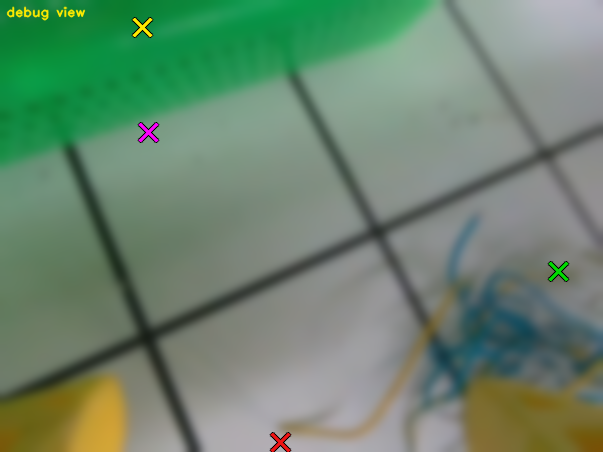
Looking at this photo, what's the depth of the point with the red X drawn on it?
Roughly 17.0 cm.
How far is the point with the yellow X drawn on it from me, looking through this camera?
Roughly 9.6 cm.
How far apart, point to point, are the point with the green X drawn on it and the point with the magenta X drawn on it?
Roughly 18.7 cm.
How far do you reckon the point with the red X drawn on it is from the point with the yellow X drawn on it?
Roughly 14.0 cm.
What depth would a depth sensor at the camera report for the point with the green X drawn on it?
Roughly 21.8 cm.
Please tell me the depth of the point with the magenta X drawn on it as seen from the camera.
Roughly 19.3 cm.
